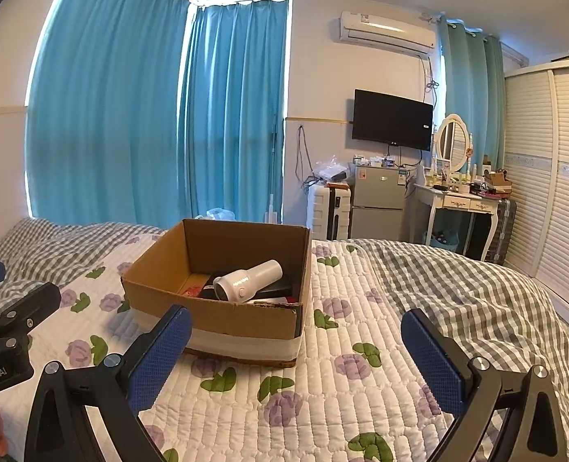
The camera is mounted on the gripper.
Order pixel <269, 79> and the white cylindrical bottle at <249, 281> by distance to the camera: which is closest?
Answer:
the white cylindrical bottle at <249, 281>
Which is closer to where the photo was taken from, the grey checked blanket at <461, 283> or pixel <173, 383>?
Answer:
pixel <173, 383>
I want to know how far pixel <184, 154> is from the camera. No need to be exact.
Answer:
2.0 metres
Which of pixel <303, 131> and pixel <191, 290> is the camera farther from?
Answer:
pixel <303, 131>
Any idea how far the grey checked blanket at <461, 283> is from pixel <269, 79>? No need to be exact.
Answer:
2.1 metres
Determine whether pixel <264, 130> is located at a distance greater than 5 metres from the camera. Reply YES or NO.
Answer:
NO
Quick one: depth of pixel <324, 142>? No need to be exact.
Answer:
2.0 metres
